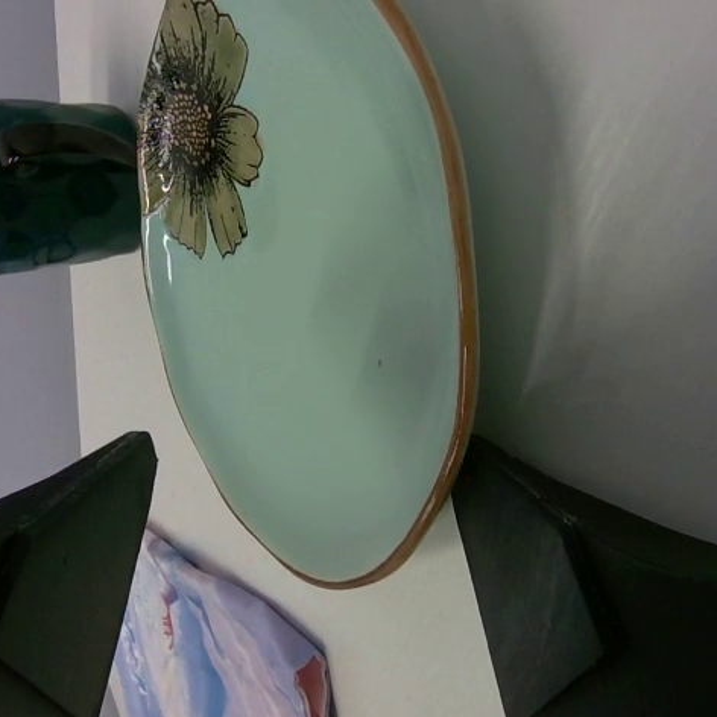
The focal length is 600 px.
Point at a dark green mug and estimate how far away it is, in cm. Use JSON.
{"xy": [50, 189], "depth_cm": 28.5}
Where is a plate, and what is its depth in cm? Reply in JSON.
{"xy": [310, 262], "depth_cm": 18.5}
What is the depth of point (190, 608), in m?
0.392
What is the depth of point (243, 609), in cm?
29.9
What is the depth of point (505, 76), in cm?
12.4
